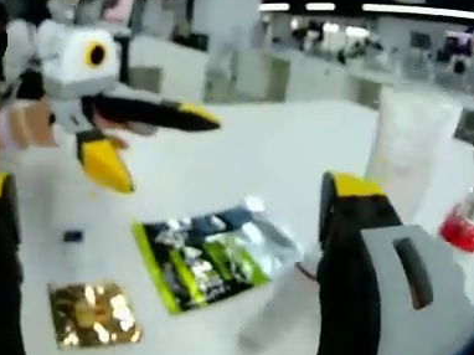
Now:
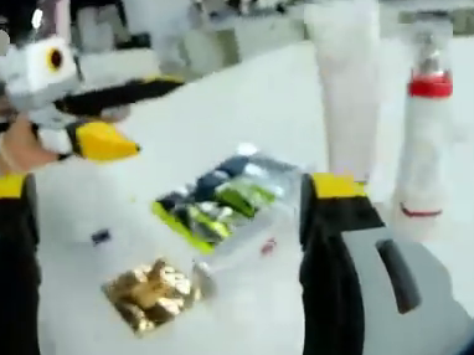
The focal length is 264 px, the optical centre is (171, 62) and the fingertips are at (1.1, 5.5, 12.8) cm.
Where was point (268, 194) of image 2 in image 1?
[254, 266]
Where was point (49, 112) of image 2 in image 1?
[72, 107]
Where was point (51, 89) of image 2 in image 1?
[83, 85]
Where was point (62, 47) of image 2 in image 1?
[108, 43]
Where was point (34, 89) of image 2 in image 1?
[65, 81]
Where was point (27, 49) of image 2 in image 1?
[72, 34]
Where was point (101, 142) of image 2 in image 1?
[102, 164]
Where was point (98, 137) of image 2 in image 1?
[101, 159]
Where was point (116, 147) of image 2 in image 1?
[113, 176]
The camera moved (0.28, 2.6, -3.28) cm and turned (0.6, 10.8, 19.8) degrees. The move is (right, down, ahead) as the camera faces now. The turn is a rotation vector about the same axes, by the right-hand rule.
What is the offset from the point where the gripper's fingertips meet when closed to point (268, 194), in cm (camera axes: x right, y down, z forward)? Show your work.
Match in image 1: (254, 266)
Lens distortion: too large to triangulate
Depth by eye ≈ 23.9 cm
Right of the camera ≈ 10.2 cm
Down from the camera ≈ 13.8 cm
From the fingertips = (right, down, depth) − fingertips = (10.2, 13.8, 23.9) − (1.1, 5.5, 12.8) = (9.1, 8.3, 11.1) cm
Is that point where the fingertips would close? no
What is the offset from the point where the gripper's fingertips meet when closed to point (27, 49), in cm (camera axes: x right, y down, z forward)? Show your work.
Match in image 1: (72, 34)
Lens distortion: too large to triangulate
Depth by eye ≈ 24.2 cm
Right of the camera ≈ -14.7 cm
Down from the camera ≈ -1.4 cm
From the fingertips = (right, down, depth) − fingertips = (-14.7, -1.4, 24.2) − (1.1, 5.5, 12.8) = (-15.8, -6.9, 11.4) cm
Is that point where the fingertips would close? no
